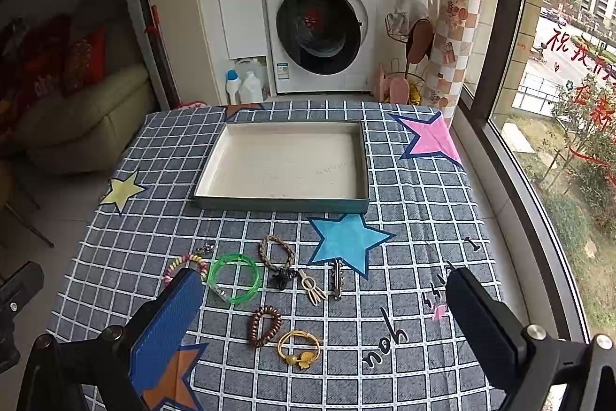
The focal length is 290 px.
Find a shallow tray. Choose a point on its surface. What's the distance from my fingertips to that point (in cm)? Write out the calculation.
Where the fingertips would meet: at (325, 268), depth ≈ 12.9 cm
Shallow tray: at (297, 166), depth ≈ 53.0 cm
Ahead = object depth − fingertip depth = 53.0 − 12.9 = 40.1 cm
Right of the fingertips ≈ -4.7 cm
Down from the fingertips ≈ -7.8 cm
Total distance = √(ahead² + right² + down²) = √(40.1² + (-4.7)² + (-7.8)²) = 41.1 cm
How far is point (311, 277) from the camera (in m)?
0.388
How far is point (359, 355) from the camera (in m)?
0.313
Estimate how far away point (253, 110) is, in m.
0.667
